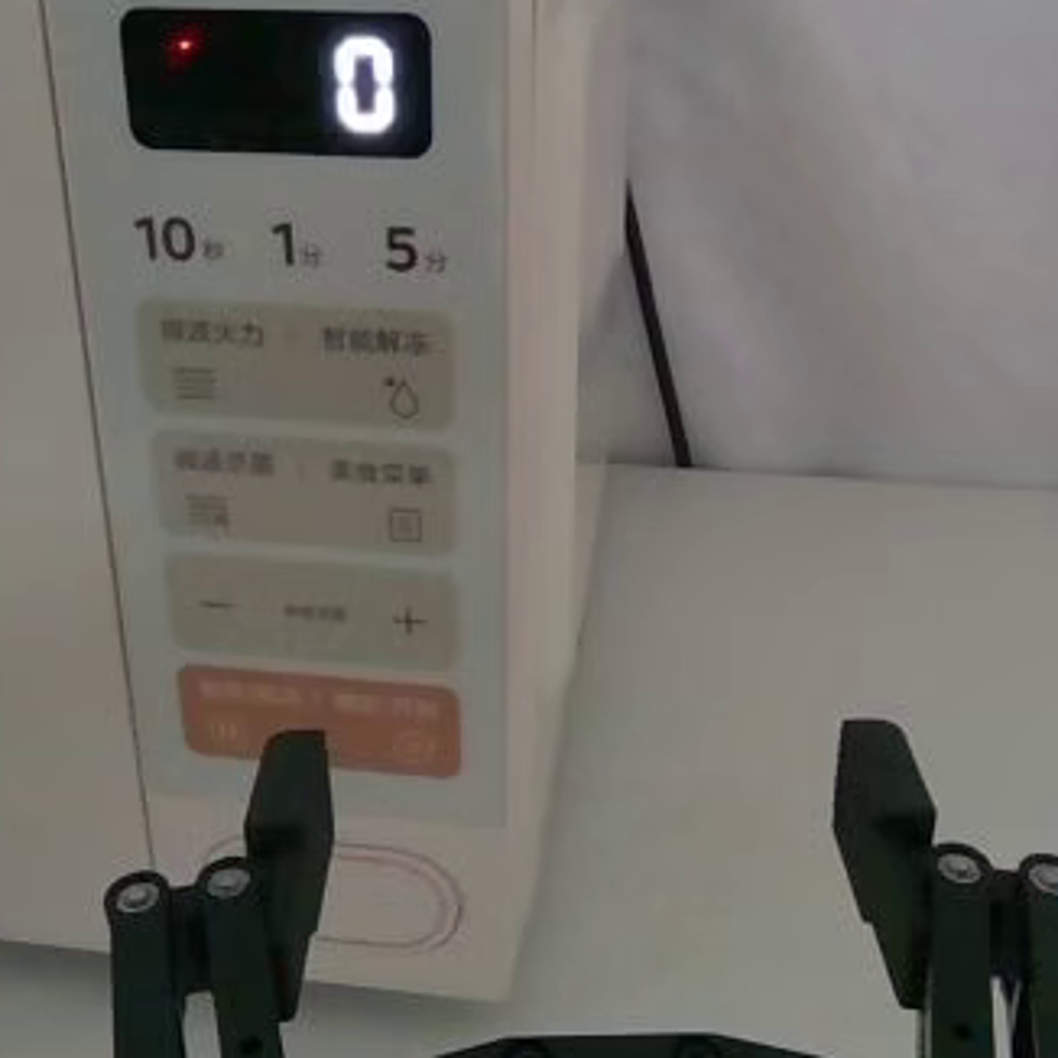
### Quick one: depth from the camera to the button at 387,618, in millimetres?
249

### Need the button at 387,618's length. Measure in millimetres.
57

